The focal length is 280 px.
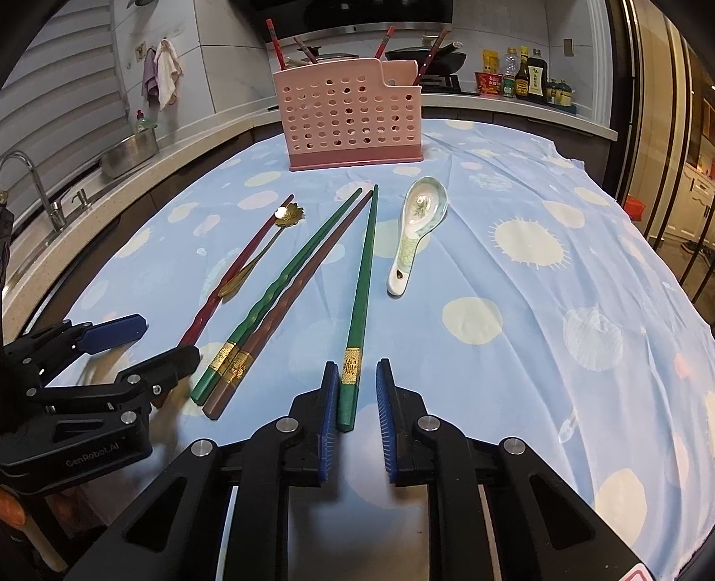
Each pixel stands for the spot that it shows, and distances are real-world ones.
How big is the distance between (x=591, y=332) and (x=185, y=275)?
0.295 meters

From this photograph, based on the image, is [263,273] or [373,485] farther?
[263,273]

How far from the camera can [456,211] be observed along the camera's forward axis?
0.226m

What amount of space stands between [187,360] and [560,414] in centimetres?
18.5

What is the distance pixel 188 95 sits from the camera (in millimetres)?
704

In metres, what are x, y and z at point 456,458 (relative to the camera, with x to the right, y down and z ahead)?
(0.026, 0.043, 0.059)

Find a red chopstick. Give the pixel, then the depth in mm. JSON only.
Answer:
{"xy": [235, 269], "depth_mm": 196}

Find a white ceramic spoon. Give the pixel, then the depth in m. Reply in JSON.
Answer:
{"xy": [416, 229], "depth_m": 0.207}

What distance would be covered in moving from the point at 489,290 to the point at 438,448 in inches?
4.56

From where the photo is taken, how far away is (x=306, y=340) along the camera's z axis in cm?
14.3

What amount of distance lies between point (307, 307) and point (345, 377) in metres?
0.055

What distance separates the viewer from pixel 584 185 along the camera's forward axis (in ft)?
0.921

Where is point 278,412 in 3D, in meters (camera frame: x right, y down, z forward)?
(-0.035, 0.054, 0.114)

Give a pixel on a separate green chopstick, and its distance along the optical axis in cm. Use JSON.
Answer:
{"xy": [362, 288], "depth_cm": 16.5}

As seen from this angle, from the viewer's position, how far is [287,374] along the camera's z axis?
129 mm

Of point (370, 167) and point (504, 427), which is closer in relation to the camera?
point (504, 427)

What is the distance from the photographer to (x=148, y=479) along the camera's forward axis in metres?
0.084

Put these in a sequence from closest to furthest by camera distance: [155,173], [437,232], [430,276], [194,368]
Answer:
[194,368], [430,276], [437,232], [155,173]

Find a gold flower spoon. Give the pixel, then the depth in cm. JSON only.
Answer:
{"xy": [291, 215], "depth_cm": 23.7}

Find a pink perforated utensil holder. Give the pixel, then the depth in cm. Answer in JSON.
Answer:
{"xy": [350, 120], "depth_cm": 30.8}

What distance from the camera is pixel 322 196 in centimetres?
27.3

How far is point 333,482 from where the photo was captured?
0.294 feet
